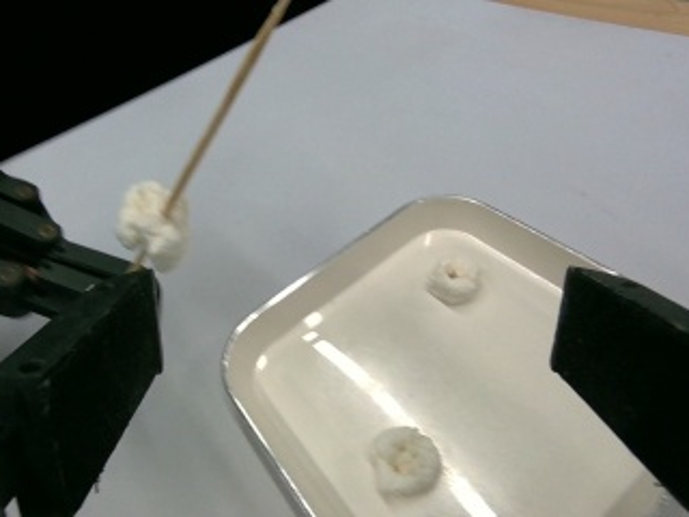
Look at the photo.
Seen from the camera, the point at (x=311, y=201) lies at a depth of 29.1 cm.
Seen from the camera, the point at (x=431, y=52) lies at a depth of 39.1 cm.
Seen from the camera, the point at (x=13, y=272) lies at a depth of 14.6 cm.
Seen from the camera, the point at (x=26, y=302) lies at a depth of 14.8 cm.
Seen from the camera, the point at (x=571, y=184) lies at a depth of 25.8 cm.
